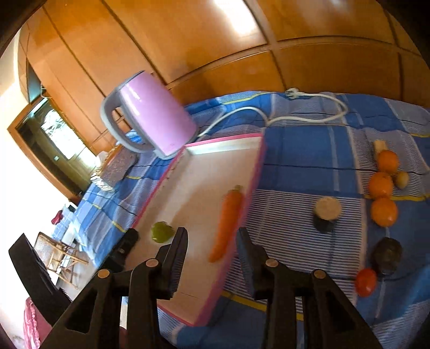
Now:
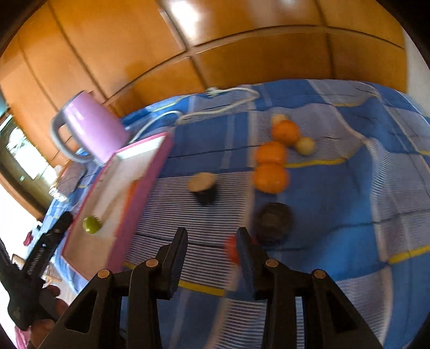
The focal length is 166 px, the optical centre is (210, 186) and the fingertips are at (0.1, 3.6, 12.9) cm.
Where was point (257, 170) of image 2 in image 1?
[366, 199]
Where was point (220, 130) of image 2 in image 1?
[319, 143]
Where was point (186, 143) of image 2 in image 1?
[282, 150]
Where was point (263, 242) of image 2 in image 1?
[379, 275]
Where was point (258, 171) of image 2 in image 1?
[375, 202]
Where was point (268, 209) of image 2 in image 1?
[387, 245]
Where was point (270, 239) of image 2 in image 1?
[385, 273]
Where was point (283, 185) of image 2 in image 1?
[392, 220]
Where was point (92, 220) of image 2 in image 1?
[162, 227]
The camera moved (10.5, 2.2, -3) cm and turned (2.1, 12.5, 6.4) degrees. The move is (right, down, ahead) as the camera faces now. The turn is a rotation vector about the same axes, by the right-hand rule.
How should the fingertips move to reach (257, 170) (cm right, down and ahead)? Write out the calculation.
Match in image 1: (366, 199)
Lens distortion: too large to triangulate
Depth by eye ≈ 18.1 cm
Right of the camera = (x − centre x) × depth / focal length = (257 − 210) × 18.1 / 166 = 5.1 cm
Down from the camera = (y − centre y) × depth / focal length = (170 − 186) × 18.1 / 166 = -1.7 cm
Offset = (right, down, depth) − fingertips = (5.1, -1.7, 18.1) − (0.1, 3.6, 12.9) = (5.0, -5.3, 5.2) cm
Is that point where the fingertips would close? no
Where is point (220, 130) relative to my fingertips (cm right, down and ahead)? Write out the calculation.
Match in image 1: (319, 143)
Lens distortion: too large to triangulate
Depth by eye ≈ 29.2 cm
Right of the camera ≈ 1.8 cm
Down from the camera ≈ -10.3 cm
Offset = (right, down, depth) − fingertips = (1.8, -10.3, 29.2) − (0.1, 3.6, 12.9) = (1.7, -13.9, 16.3) cm
Is that point where the fingertips would close? no
